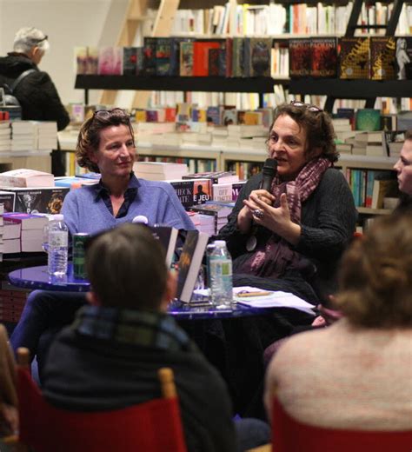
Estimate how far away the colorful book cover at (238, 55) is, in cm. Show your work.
Endpoints: (238, 37), (237, 76)
True size ≈ 32.6 cm
Size in the image = sqrt((238 - 237)^2 + (76 - 37)^2) = 39 px
Focal length ≈ 1420 px
Distance from the camera = focal length * true size / size in the image = 1420 * 32.6 / 39 = 1187.0 cm
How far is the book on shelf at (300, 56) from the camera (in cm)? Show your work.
Endpoints: (299, 39), (300, 76)
True size ≈ 29.1 cm
Size in the image = sqrt((300 - 299)^2 + (76 - 39)^2) = 37 px
Distance from the camera = focal length * true size / size in the image = 1420 * 29.1 / 37 = 1116.8 cm
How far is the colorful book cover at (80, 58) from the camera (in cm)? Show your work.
Endpoints: (80, 46), (81, 74)
True size ≈ 25.8 cm
Size in the image = sqrt((81 - 80)^2 + (74 - 46)^2) = 28 px
Distance from the camera = focal length * true size / size in the image = 1420 * 25.8 / 28 = 1308.4 cm
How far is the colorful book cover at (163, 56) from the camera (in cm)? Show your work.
Endpoints: (163, 37), (162, 75)
True size ≈ 33.3 cm
Size in the image = sqrt((163 - 162)^2 + (75 - 37)^2) = 38 px
Distance from the camera = focal length * true size / size in the image = 1420 * 33.3 / 38 = 1244.4 cm
